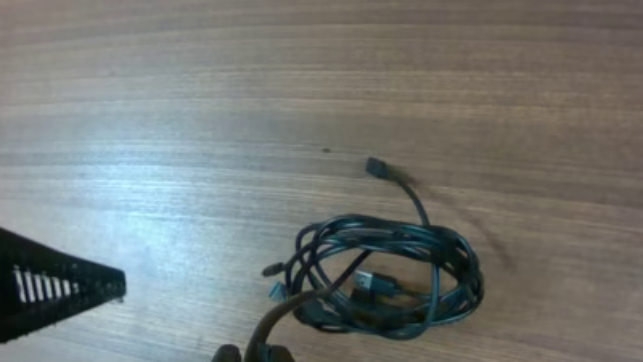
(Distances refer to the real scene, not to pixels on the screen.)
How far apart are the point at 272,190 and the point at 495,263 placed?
173 mm

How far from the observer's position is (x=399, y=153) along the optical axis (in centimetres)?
40.9

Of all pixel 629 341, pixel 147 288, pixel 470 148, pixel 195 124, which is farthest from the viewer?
pixel 195 124

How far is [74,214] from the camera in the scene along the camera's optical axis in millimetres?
461

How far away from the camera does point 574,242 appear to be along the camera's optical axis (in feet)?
1.21

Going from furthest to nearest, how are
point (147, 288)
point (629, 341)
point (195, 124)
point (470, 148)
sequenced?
point (195, 124)
point (147, 288)
point (470, 148)
point (629, 341)

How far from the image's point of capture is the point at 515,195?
383mm

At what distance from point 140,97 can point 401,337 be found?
314mm

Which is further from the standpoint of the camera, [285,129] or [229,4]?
[229,4]

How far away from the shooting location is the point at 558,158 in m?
0.38

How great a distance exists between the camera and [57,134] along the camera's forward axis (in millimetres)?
491

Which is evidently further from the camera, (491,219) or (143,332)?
(143,332)

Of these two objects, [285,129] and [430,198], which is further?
[285,129]

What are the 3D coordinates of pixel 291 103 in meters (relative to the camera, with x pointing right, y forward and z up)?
(-0.026, 0.441, 0.065)

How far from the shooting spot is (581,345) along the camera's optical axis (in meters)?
0.35

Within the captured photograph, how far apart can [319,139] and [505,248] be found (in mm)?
159

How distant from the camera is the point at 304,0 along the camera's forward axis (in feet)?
1.52

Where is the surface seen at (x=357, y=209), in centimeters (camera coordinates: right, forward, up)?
(2.6, 40.5, -2.2)

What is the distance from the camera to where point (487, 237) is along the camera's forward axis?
1.245 feet

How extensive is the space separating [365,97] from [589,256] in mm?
192

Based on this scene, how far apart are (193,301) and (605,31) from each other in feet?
1.21

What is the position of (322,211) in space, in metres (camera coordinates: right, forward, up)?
(-0.001, 0.411, -0.024)

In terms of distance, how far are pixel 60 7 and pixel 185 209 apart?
28.9 centimetres
